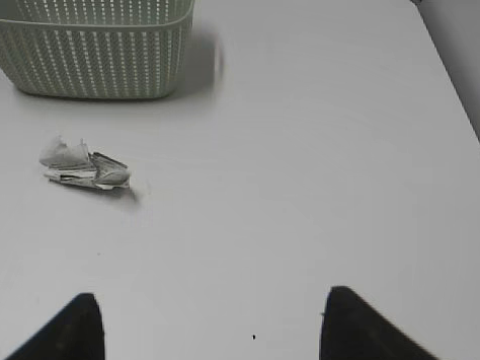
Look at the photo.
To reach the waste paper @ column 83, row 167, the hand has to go left.
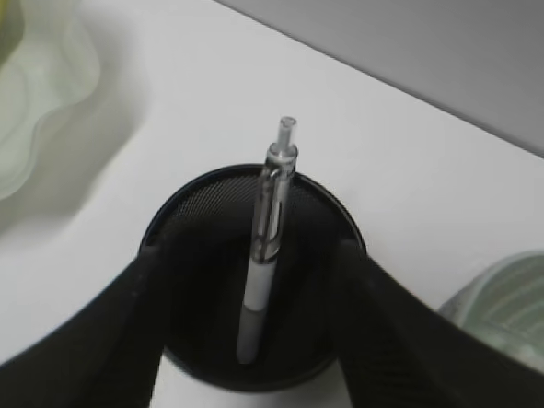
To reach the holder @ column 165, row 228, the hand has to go left.
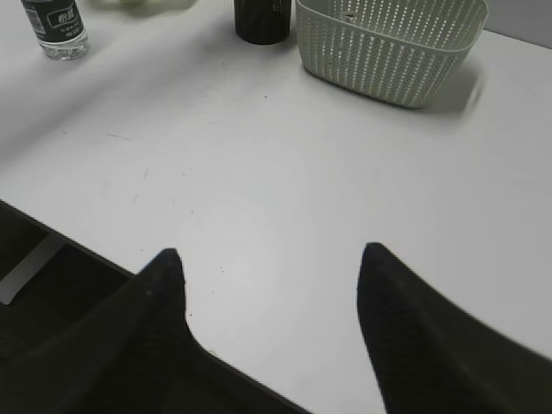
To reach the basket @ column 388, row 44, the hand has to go right.
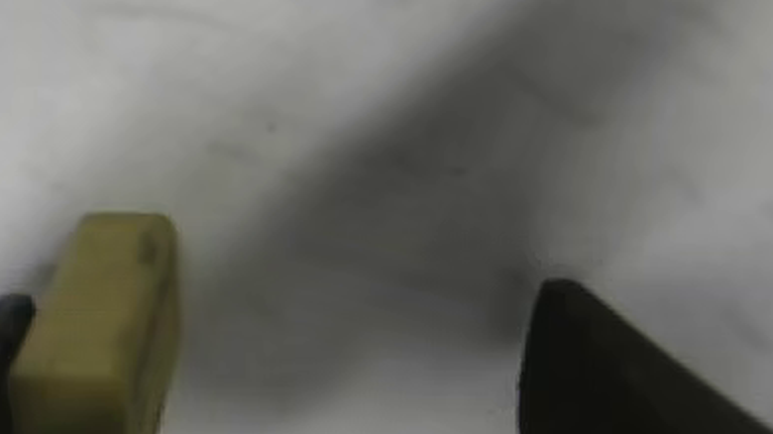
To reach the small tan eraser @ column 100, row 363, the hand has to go left.
